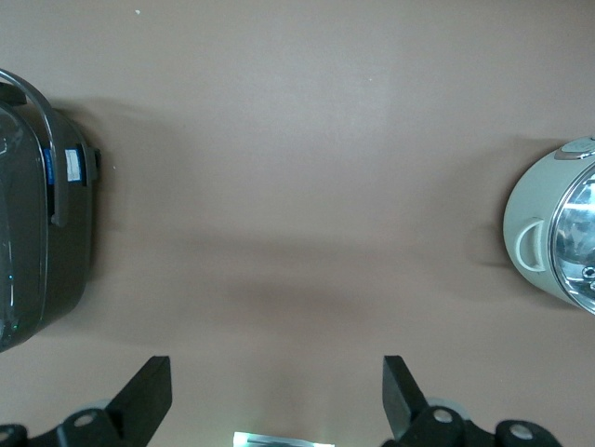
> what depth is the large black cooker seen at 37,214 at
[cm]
about 45.9 cm
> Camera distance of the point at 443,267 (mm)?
about 614 mm
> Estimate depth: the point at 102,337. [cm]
about 65.1 cm
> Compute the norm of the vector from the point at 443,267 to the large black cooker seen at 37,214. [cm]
about 60.9 cm
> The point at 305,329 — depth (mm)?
about 638 mm
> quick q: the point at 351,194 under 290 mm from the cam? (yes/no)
no
